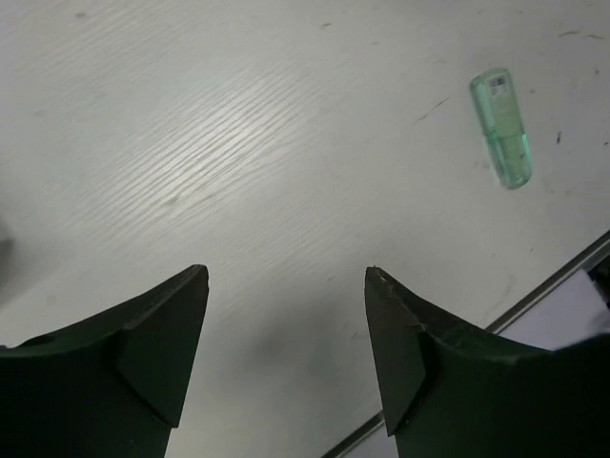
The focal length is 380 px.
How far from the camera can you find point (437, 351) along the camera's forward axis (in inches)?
2.75

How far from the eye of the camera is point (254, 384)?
0.26 metres

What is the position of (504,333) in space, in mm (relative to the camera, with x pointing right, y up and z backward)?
(154, -75, -277)

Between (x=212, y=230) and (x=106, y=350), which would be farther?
(x=212, y=230)

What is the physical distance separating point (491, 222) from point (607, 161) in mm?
106

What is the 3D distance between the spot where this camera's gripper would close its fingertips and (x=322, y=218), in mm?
119

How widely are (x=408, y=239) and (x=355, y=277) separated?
47 mm

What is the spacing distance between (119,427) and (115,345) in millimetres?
19

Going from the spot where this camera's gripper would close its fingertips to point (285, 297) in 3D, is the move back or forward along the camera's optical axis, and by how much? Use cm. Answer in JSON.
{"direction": "forward", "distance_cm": 11.3}

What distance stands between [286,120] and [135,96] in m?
0.10

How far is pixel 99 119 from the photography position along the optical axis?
245mm

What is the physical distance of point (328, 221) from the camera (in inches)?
10.38

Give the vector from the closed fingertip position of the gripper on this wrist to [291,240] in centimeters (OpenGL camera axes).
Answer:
(0.1, 1.1, -11.2)

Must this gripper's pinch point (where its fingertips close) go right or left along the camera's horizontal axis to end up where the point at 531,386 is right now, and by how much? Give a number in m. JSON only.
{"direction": "right", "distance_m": 0.035}

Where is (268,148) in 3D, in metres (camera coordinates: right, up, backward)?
(-0.020, 0.058, -0.258)

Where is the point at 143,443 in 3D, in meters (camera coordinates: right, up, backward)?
(-0.039, -0.053, -0.092)

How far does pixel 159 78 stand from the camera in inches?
9.79

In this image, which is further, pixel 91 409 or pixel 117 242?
pixel 117 242

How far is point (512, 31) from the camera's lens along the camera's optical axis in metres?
0.27

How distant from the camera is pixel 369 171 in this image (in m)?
0.27

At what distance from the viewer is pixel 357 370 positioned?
0.27 metres

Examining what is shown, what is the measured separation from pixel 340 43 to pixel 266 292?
0.595 feet

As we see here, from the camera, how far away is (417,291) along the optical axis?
27.2 cm

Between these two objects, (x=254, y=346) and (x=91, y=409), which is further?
(x=254, y=346)

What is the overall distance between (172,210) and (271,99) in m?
0.10
